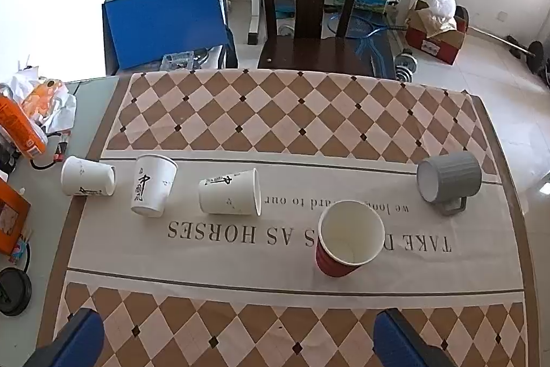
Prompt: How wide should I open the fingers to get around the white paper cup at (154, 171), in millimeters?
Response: That'd be about 61 millimeters.

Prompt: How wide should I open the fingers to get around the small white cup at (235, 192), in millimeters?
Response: That'd be about 61 millimeters.

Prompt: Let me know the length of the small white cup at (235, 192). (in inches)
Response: I make the small white cup at (235, 192) about 3.7 inches.

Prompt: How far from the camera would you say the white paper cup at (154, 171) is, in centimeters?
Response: 51.8 centimeters, roughly.

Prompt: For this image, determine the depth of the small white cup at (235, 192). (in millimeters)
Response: It's about 492 millimeters away.

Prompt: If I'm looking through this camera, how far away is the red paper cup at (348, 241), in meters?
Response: Close to 0.465 meters.

